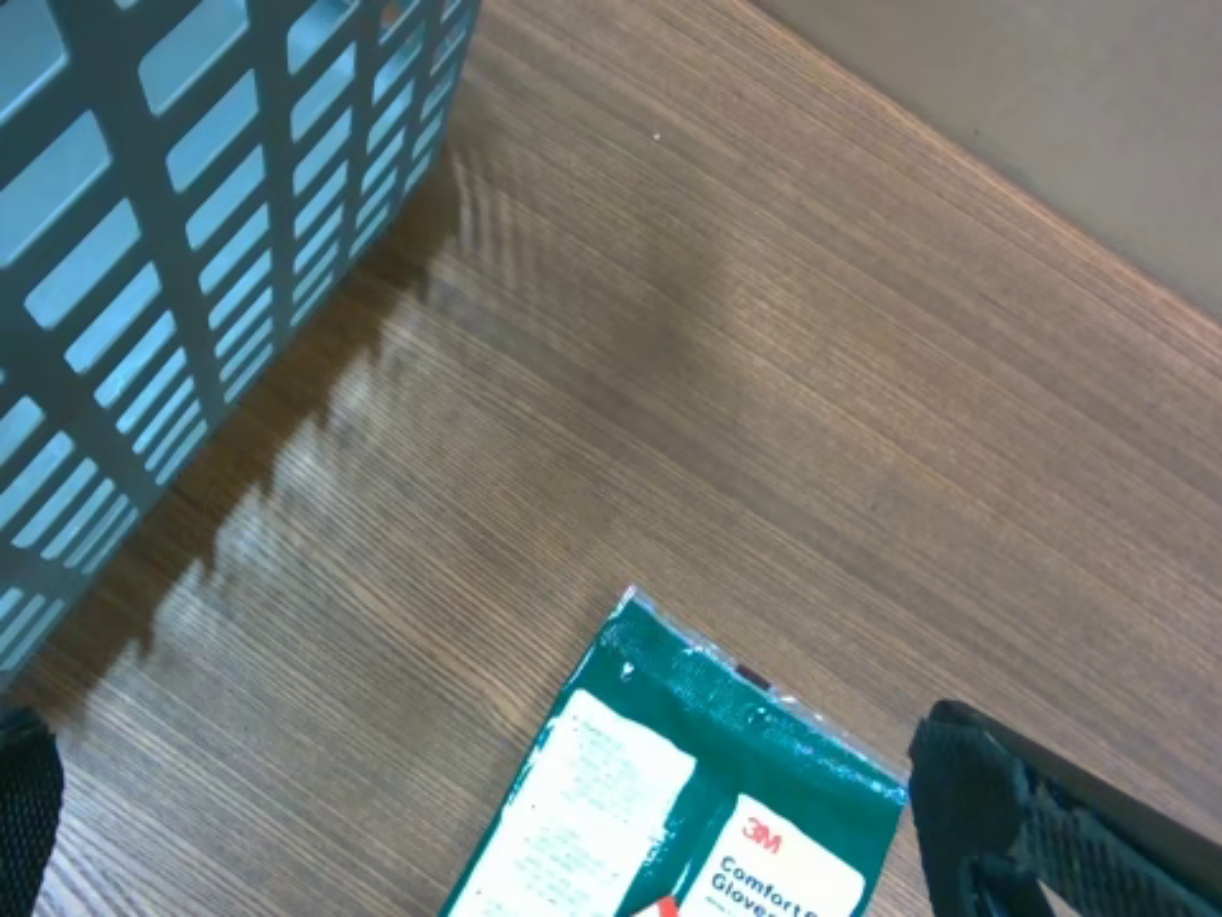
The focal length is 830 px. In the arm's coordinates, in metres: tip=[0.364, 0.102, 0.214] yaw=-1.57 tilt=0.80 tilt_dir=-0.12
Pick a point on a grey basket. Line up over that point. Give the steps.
Grey basket: pixel (34, 205)
Where the gripper would land: (409, 746)
Gap right in the image ≈ -0.070 m
Gap up in the image ≈ 0.080 m
Image right, in the arm's axes = (cos(yaw), sin(yaw)) = (cos(-1.57), sin(-1.57)) = (0.001, -1.000)
Image up, in the arm's axes = (-sin(yaw), cos(yaw)) = (1.000, 0.001)
Move = gap right * image right + gap up * image up = -0.070 * (0.001, -1.000) + 0.080 * (1.000, 0.001) = (0.080, 0.070) m
Target = tip + move = (0.364, 0.102) + (0.080, 0.070) = (0.444, 0.172) m
Length of the move = sqrt(0.080^2 + 0.070^2) = 0.106 m
Lined up before the move (within 0.02 m)? 0.106 >= 0.02, so no
